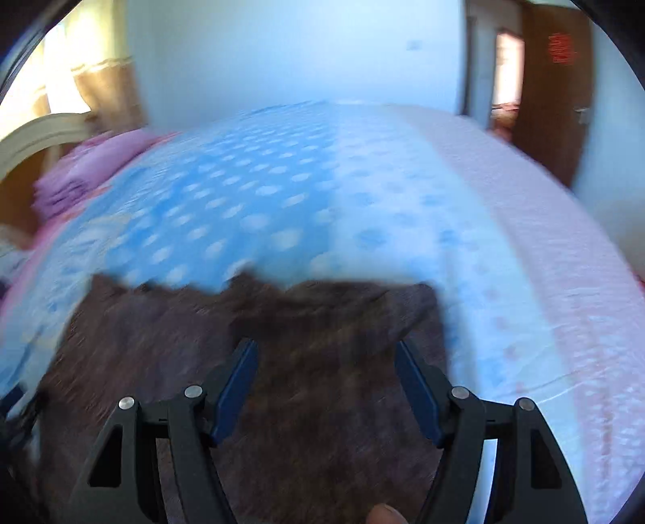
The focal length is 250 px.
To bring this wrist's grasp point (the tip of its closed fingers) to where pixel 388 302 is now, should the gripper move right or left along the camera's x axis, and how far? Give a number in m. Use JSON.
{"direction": "right", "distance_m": 0.045}

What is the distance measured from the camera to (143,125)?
111.9 cm

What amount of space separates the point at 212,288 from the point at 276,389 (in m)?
0.13

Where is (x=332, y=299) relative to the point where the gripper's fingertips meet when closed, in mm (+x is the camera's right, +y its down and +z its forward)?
(4, -20, 52)

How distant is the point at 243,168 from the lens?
1.381 feet

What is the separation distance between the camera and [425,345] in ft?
0.54

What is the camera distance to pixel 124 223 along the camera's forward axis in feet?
1.11

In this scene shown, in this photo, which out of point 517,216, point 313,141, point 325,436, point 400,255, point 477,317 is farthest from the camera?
point 313,141

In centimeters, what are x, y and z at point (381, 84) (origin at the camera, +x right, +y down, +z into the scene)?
(42.7, -147.5, 143.5)

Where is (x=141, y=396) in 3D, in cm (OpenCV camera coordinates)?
(-15.5, 10.1, 14.8)

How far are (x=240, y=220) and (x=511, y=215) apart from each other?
39.1cm

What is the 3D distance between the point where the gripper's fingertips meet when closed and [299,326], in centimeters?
4.5

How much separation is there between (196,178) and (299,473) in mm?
500

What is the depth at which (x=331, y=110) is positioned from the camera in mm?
773

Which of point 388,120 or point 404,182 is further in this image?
point 388,120

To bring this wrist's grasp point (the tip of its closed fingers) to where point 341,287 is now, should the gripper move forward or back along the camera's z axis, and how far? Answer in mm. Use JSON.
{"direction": "forward", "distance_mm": 62}

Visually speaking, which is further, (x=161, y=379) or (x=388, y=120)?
(x=388, y=120)

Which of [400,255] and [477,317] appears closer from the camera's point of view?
[477,317]

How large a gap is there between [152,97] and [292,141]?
1.78 meters

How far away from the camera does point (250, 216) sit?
0.991 ft

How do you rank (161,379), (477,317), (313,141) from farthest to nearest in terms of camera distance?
(313,141)
(477,317)
(161,379)

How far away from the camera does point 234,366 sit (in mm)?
88

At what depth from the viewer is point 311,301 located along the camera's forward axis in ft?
0.60

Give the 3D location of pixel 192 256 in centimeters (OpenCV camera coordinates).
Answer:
(-15.9, -2.4, 26.5)

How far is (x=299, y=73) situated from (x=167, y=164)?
4.939ft

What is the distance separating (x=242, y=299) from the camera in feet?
0.62

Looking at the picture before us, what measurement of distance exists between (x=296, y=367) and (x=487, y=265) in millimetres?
217
